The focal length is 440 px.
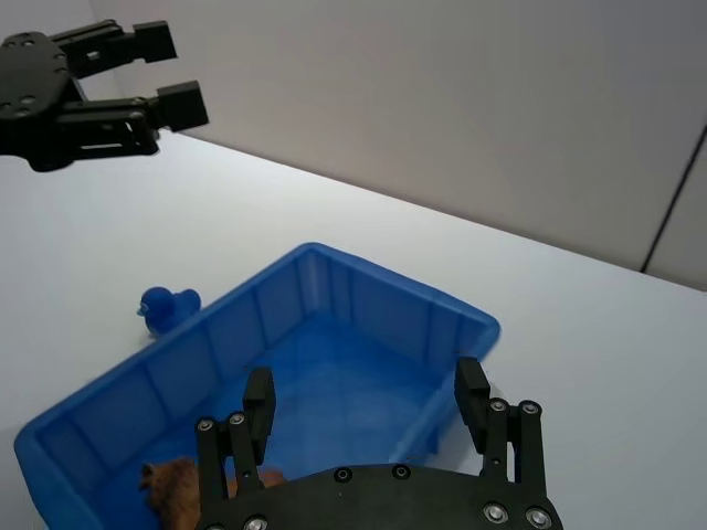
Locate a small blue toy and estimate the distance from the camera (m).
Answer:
(167, 306), 0.373 m

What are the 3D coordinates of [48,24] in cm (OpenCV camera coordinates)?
(-53.1, -42.2, 75.6)

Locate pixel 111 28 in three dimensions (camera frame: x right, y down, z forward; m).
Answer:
(-0.128, -0.126, 0.229)

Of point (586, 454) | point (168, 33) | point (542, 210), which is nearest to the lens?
point (168, 33)

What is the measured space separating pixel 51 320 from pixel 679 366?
0.56m

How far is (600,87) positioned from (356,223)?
0.936 ft

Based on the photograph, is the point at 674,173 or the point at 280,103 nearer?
the point at 674,173

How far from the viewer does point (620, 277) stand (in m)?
0.43

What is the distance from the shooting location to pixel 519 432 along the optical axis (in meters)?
0.14

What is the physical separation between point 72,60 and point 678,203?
0.48 metres

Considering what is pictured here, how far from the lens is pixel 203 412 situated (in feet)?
1.04

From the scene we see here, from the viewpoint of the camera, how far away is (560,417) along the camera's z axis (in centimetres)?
31.2

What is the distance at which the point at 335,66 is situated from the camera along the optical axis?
54.9 centimetres

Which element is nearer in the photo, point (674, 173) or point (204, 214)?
point (674, 173)

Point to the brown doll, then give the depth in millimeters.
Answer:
[169,493], 238 millimeters

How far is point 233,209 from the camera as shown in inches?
22.81

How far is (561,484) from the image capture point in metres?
0.27

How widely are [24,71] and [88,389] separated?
17.3cm

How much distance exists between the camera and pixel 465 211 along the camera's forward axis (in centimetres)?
53.9
